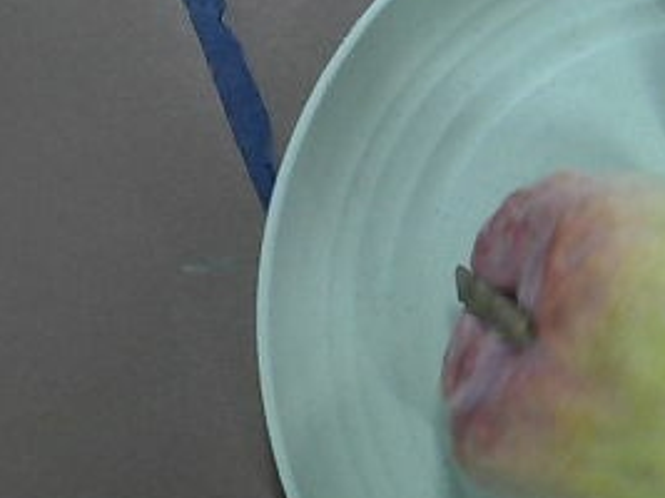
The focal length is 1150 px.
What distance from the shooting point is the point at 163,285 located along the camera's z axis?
0.953 feet

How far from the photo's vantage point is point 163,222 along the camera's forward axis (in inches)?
11.48

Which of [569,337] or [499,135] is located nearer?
[569,337]

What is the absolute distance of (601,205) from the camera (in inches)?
8.65

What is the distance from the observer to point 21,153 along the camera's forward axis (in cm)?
29.2

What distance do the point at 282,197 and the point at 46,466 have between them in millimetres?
93

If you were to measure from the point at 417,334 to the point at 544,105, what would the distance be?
6.4 centimetres

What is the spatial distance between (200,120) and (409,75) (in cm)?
5.6

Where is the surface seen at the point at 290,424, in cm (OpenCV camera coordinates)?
(-1.0, 3.9, 26.6)

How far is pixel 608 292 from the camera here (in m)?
0.213

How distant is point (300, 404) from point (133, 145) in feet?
0.261

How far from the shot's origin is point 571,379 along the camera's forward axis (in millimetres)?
215

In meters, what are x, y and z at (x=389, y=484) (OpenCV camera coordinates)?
(0.013, 0.054, 0.276)

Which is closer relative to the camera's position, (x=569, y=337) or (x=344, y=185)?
(x=569, y=337)

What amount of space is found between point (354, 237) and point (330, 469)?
0.175 ft

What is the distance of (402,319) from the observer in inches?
11.08

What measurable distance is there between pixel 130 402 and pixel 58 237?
0.045m

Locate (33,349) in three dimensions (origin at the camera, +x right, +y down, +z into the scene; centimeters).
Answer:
(-7.5, 2.6, 28.9)

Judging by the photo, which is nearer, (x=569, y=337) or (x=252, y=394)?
(x=569, y=337)

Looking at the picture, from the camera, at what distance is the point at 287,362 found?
266 mm

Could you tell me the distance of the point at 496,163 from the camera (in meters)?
0.286
